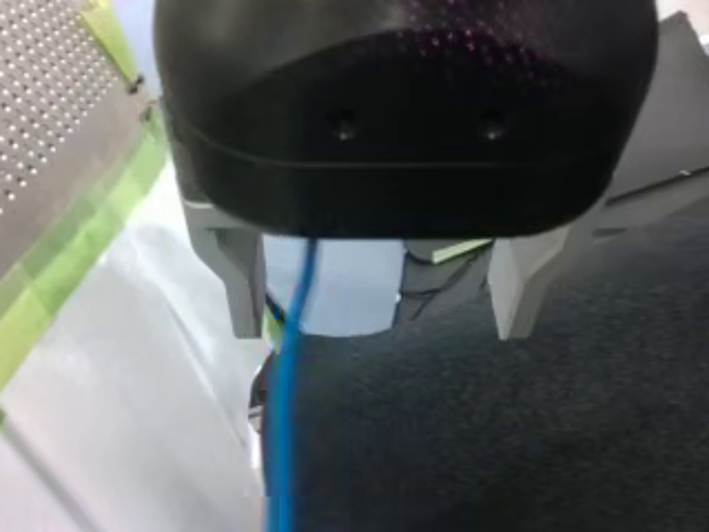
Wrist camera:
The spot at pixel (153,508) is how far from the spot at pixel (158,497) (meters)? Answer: 0.011
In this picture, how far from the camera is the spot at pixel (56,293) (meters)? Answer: 0.432
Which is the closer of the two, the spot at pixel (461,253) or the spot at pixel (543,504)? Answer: spot at pixel (543,504)
